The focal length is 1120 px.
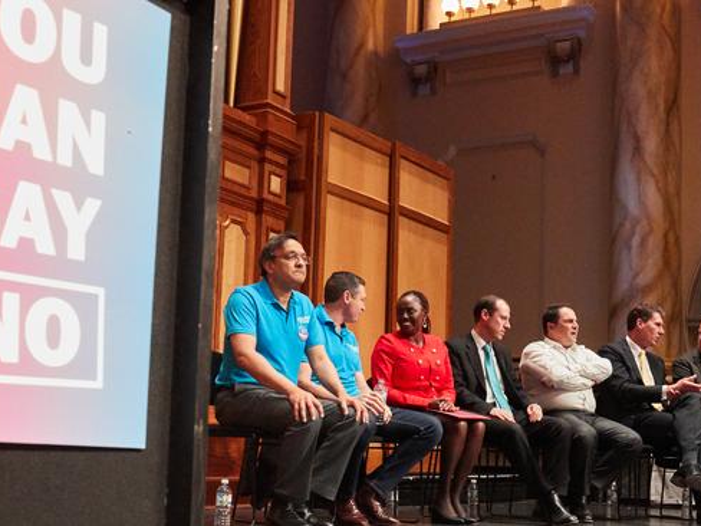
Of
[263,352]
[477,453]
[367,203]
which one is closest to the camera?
[263,352]

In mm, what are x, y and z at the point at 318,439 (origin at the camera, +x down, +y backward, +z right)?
(633, -4040, -116)

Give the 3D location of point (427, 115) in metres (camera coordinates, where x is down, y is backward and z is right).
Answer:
(-1.29, -9.85, 0.67)

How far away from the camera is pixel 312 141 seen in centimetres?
691

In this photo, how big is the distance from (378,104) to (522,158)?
137 cm

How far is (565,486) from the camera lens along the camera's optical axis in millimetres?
5193

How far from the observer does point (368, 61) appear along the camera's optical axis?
32.1 feet

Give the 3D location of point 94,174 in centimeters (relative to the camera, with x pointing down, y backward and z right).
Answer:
(-11, -138, -31)

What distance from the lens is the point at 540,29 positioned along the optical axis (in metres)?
9.27

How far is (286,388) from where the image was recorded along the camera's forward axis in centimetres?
382

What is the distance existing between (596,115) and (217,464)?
4822 millimetres

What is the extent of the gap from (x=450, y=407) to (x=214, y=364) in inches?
42.8

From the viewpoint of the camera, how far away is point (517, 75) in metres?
9.52

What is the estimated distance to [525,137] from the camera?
370 inches

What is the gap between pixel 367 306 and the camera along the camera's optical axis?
23.4 ft

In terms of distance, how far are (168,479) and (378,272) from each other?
595cm

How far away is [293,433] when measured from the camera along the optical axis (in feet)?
12.6

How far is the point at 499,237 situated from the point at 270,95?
333 cm

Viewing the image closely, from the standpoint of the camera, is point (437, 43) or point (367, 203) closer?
point (367, 203)

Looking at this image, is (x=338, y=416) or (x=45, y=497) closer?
(x=45, y=497)

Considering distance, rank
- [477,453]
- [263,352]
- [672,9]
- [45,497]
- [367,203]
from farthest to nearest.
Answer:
[672,9] > [367,203] > [477,453] > [263,352] > [45,497]

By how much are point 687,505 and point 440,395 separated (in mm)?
1587
